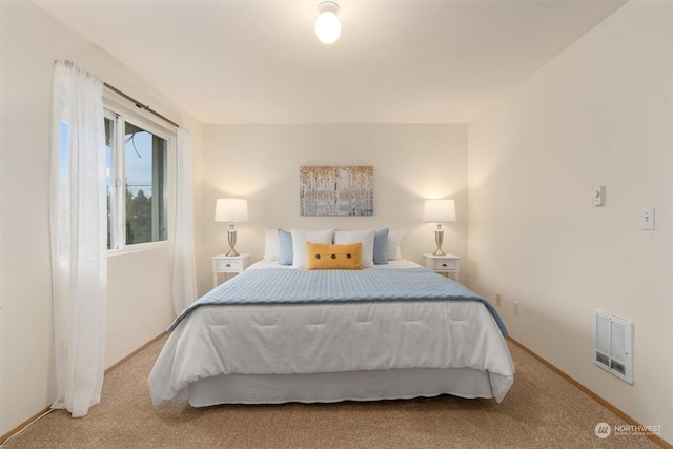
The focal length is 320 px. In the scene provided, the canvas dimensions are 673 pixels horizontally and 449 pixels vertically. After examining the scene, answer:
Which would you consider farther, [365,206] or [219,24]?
[365,206]

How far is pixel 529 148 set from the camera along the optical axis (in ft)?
8.75

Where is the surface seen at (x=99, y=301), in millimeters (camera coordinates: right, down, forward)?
(-1501, 486, 2008)

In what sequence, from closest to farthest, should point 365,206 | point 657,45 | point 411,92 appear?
point 657,45 < point 411,92 < point 365,206

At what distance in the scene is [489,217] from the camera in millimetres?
3389

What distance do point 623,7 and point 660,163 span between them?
93 centimetres

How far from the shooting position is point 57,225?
1.85 m

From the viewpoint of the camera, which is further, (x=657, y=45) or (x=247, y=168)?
(x=247, y=168)

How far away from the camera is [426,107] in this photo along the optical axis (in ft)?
11.0

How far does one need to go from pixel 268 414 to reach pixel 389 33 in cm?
243

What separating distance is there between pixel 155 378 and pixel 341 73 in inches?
97.1

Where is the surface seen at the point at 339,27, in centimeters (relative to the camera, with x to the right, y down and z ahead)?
(1, -109, 176)

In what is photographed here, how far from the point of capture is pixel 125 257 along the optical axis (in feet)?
8.34

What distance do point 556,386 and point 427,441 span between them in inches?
44.6

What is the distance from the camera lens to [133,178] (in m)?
2.81

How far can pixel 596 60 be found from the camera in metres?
1.98

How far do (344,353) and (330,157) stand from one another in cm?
261

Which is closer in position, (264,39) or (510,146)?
(264,39)

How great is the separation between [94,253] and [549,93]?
133 inches

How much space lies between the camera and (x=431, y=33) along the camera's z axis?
202cm

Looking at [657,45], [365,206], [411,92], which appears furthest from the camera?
[365,206]

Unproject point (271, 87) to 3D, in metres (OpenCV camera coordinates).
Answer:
(-0.58, -1.23, 2.85)

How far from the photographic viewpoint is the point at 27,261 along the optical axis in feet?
5.65
